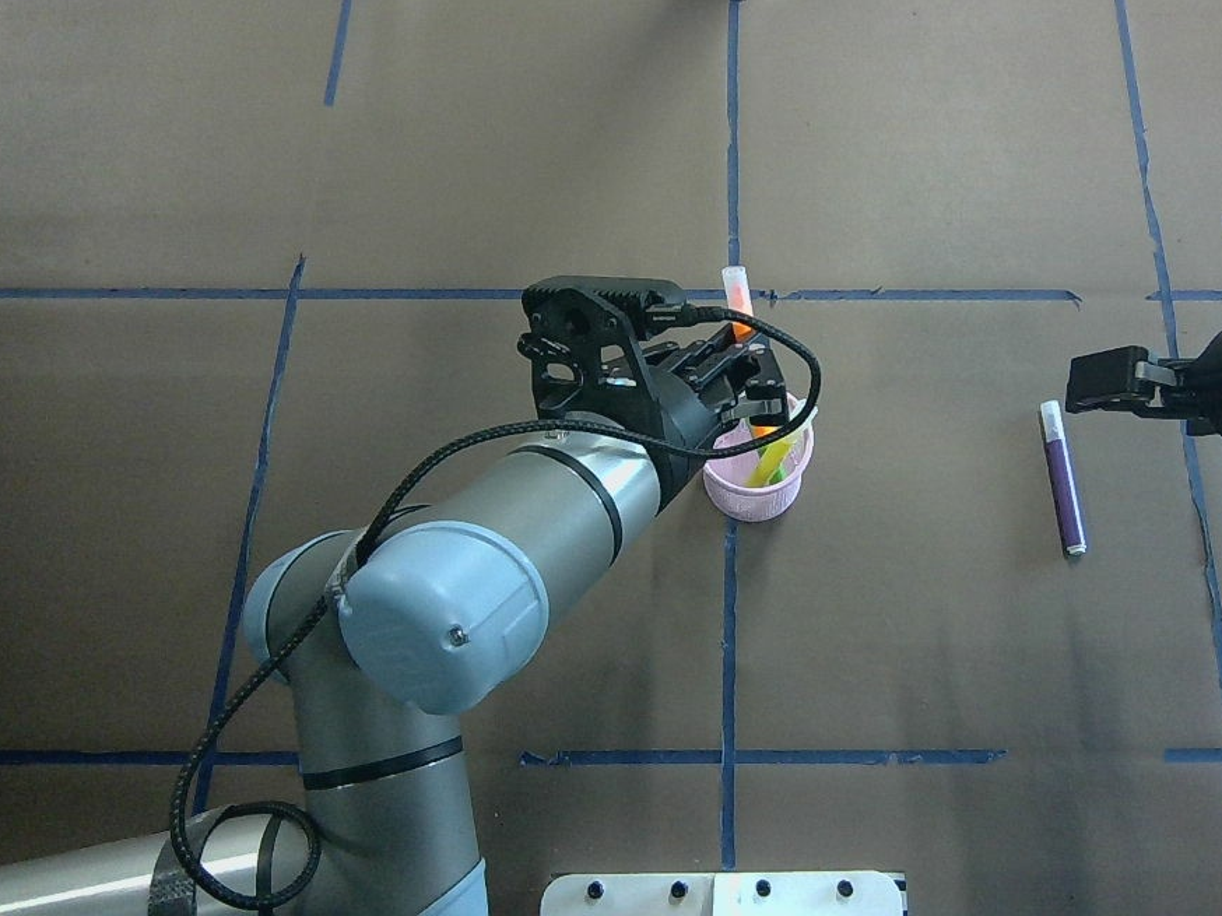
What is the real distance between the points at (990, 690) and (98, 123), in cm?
98.8
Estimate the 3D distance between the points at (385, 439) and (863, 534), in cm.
42.1
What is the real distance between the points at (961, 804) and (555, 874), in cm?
30.8
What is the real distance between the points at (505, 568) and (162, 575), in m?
0.553
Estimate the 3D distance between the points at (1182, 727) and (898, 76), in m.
0.653
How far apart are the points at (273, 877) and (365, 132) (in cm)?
72.1
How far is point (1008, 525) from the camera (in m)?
0.821
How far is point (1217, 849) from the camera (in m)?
0.735
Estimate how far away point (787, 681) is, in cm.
77.7
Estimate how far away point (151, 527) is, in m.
0.819
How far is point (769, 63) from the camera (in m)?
0.987
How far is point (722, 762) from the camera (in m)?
0.756
